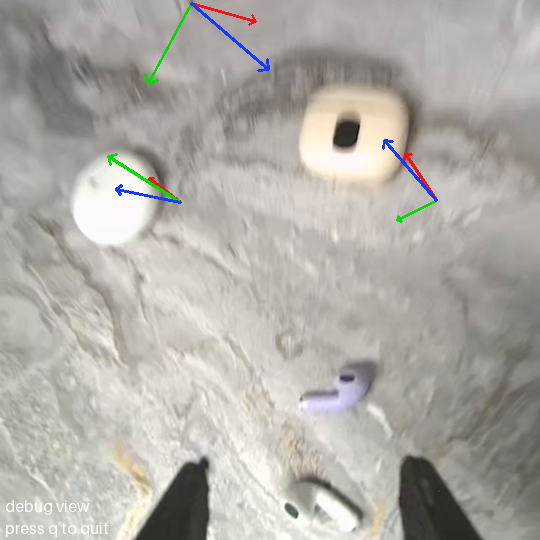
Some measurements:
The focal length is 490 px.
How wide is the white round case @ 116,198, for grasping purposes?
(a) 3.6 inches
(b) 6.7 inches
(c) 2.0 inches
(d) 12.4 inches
c
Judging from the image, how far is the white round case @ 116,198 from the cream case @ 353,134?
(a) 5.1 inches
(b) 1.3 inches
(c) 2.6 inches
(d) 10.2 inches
a
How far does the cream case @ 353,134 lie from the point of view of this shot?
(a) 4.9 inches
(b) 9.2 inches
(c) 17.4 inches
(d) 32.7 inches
b
